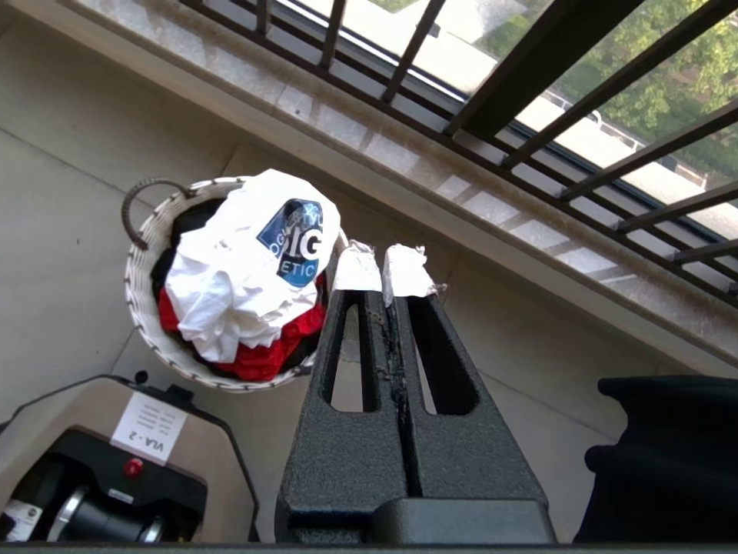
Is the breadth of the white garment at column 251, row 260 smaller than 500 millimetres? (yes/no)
yes
